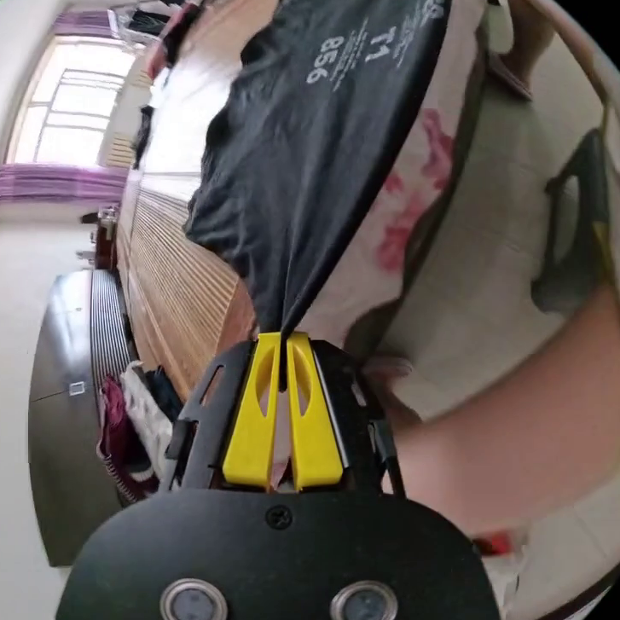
Is pixel (246, 522) out past 1 inch from the camera? True or false? Answer: True.
Does pixel (334, 453) or pixel (173, 509) sit farther from the camera? Answer in a sentence. Answer: My answer is pixel (334, 453).
Can you tell me whether pixel (313, 546) or pixel (235, 455) is closer to the camera? Answer in a sentence. Answer: Pixel (313, 546) sits closer.
